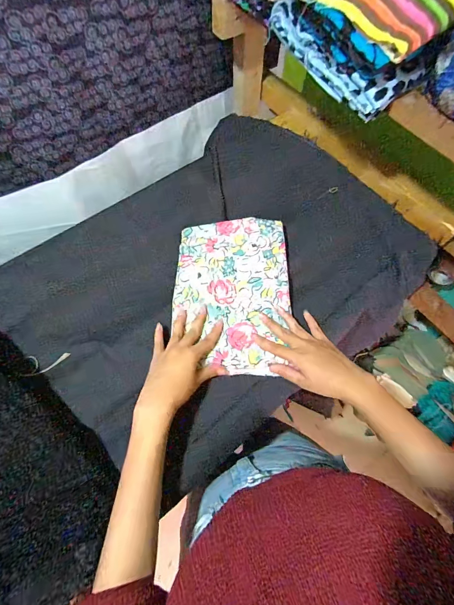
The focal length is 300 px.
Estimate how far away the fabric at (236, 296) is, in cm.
49.2
